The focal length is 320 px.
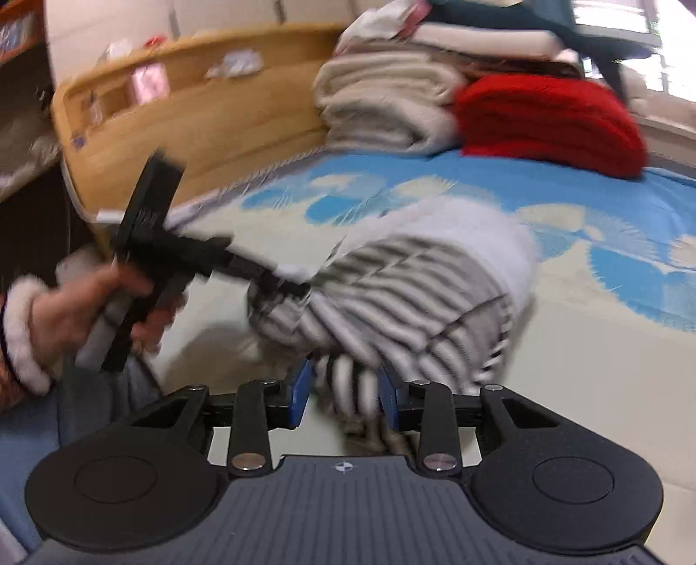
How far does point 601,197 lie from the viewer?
20.93 inches

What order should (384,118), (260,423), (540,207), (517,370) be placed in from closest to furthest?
(260,423)
(517,370)
(540,207)
(384,118)

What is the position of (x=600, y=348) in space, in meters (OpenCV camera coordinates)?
(0.245, 0.054, 0.235)

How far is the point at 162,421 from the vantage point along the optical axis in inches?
2.99

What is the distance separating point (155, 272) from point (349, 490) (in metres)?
0.25

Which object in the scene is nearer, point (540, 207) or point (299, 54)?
point (540, 207)

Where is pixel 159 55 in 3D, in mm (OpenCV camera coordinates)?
(-623, -806, 758)

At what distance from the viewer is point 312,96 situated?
1.21m

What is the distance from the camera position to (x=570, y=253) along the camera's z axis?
15.57 inches

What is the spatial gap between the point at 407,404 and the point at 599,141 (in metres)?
0.92

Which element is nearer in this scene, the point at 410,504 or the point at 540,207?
the point at 410,504

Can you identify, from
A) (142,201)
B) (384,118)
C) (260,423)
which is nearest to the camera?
(260,423)

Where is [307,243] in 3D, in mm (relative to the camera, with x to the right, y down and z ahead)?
(-63, -88, 586)

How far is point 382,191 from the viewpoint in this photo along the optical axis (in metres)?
0.73

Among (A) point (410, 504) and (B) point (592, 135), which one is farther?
(B) point (592, 135)

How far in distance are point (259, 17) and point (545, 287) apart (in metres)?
1.49

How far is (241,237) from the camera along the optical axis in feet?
2.26

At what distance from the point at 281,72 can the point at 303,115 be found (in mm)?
215

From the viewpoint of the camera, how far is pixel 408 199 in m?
0.66

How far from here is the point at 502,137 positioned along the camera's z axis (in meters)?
0.79

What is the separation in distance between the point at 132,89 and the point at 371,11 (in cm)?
98.3

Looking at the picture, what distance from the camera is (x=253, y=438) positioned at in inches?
2.56

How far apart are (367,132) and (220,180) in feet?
1.86
